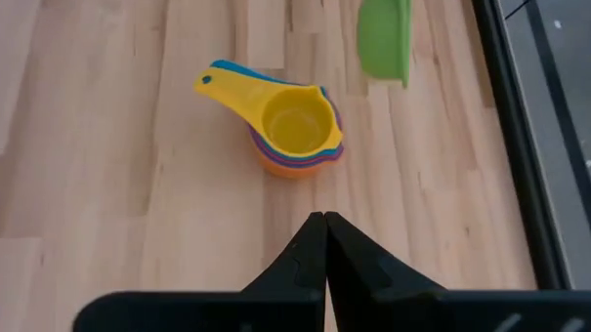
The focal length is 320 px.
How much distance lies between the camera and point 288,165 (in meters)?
0.274

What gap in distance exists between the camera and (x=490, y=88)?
1.267 ft

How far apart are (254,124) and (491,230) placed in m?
0.273

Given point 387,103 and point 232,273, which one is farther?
point 387,103

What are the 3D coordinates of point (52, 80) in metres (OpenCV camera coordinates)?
(-0.256, -0.090, 0.332)

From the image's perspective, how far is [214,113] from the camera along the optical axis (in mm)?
340

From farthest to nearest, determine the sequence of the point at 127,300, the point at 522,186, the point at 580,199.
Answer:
the point at 580,199
the point at 522,186
the point at 127,300

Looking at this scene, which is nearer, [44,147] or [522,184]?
[44,147]

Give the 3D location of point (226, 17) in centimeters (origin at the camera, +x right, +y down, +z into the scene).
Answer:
(-8.2, -17.7, 37.7)

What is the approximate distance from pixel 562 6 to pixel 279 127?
6.823 ft

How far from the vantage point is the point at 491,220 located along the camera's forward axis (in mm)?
337

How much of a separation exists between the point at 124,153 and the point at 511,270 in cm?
41.1

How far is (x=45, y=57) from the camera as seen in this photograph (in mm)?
339

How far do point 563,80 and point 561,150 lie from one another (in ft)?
1.202

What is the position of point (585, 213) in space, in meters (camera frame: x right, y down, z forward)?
(1.204, 0.197, 1.304)

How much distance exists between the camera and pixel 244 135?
336 millimetres

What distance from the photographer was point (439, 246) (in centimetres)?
32.3

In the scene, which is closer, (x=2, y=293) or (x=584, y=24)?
(x=2, y=293)

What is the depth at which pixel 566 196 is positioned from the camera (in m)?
1.315

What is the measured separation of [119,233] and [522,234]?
40.9 centimetres

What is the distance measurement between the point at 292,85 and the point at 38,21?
0.311 metres

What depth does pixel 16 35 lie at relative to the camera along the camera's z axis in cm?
34.3

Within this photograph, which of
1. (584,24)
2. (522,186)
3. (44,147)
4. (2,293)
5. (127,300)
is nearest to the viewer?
(127,300)
